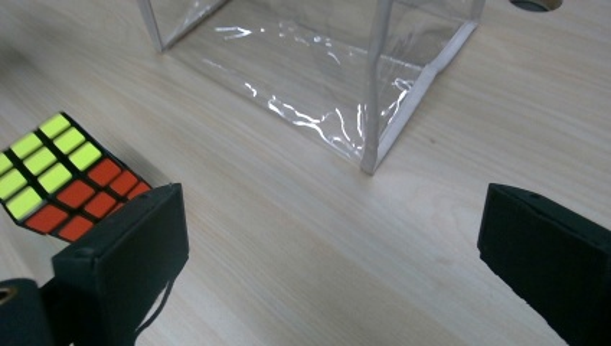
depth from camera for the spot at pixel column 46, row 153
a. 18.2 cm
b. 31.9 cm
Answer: a. 18.2 cm
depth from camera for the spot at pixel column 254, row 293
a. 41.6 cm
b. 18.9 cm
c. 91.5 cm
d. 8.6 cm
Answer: b. 18.9 cm
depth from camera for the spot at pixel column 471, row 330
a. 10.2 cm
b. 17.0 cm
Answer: b. 17.0 cm
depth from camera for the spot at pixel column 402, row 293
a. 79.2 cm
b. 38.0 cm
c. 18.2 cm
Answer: c. 18.2 cm
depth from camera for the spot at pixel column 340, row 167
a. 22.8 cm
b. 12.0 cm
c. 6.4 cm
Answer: a. 22.8 cm
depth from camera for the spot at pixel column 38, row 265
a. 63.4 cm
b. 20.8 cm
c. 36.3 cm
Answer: b. 20.8 cm
